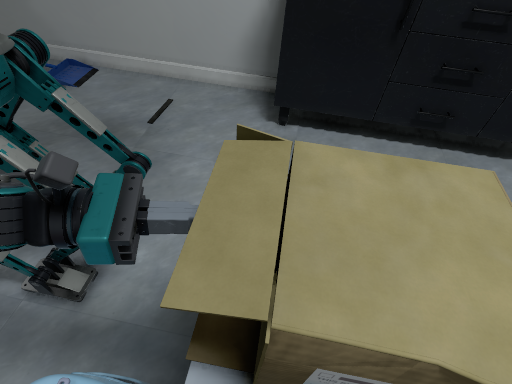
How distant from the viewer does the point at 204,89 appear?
6.287 ft

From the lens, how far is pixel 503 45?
1.181 m

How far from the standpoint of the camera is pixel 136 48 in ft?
6.249

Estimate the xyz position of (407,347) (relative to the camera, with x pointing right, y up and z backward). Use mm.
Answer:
(125, -128, -245)

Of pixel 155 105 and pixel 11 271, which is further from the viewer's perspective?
pixel 155 105

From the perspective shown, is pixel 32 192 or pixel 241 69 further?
pixel 241 69

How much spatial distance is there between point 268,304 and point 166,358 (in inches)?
31.05

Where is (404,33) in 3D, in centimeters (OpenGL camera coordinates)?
(60.6, 64.7, -121.3)

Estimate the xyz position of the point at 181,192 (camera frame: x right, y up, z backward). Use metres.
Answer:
(-0.330, -0.002, -1.319)

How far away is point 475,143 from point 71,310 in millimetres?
2105

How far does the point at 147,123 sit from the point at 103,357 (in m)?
1.163

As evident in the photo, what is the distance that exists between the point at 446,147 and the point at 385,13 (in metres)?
0.869

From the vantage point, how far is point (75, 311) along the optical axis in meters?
0.954

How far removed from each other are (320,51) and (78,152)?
1236 millimetres

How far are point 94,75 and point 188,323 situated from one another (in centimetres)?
176.0

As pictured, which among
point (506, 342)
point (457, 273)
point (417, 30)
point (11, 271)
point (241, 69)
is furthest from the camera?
point (241, 69)

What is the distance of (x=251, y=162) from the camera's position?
390 mm

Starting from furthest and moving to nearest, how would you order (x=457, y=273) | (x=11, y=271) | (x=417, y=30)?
1. (x=417, y=30)
2. (x=11, y=271)
3. (x=457, y=273)

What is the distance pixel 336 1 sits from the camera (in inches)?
46.27

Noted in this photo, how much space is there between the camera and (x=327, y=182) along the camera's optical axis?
14.50 inches

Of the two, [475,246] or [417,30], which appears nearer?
[475,246]

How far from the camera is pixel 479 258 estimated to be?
308 mm

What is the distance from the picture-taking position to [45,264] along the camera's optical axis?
95.1cm
